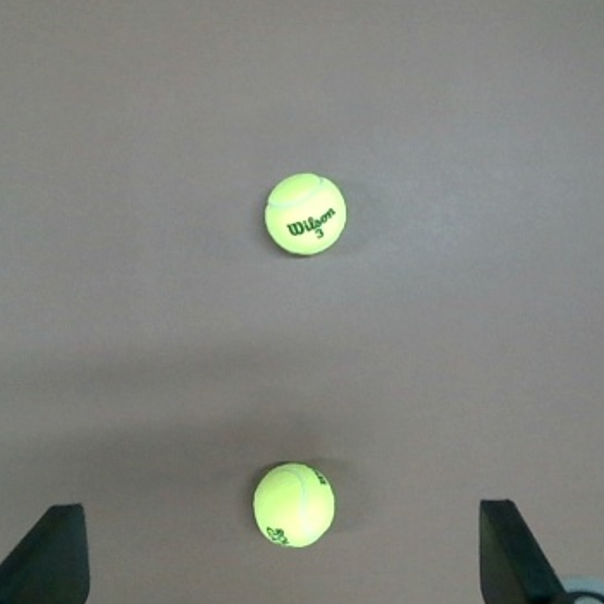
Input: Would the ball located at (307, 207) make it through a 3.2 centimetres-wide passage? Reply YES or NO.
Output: NO
